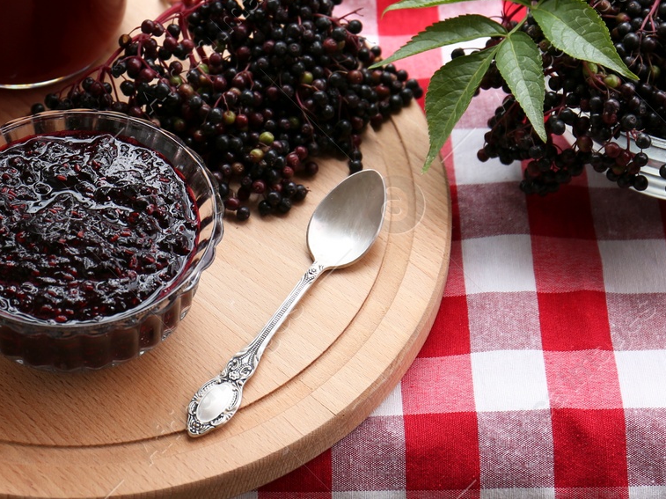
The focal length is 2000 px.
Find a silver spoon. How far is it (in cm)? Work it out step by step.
Pixel: (327, 252)
Edge pixels: (192, 435), (381, 175)
Size in pixels = √((381 - 192)² + (435 - 175)²) = 321 px
Actual size ≈ 12.2 cm
Distance from the camera = focal length · actual size / size in pixels = 2000 · 12.2 / 321 = 76.0 cm
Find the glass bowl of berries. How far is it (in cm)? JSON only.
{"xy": [71, 238], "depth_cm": 70.2}
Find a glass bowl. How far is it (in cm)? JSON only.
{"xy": [71, 333], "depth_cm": 68.7}
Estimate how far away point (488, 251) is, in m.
0.780
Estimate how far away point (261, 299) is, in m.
0.742
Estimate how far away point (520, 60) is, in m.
0.725
